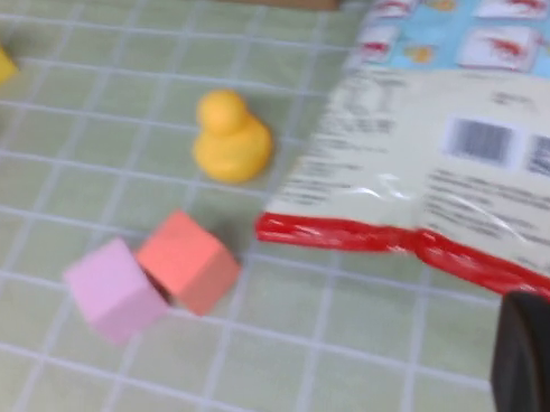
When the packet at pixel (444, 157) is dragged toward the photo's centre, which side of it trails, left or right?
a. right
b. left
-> a
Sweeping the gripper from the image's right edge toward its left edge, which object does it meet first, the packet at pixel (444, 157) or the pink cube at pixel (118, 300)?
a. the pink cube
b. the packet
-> b
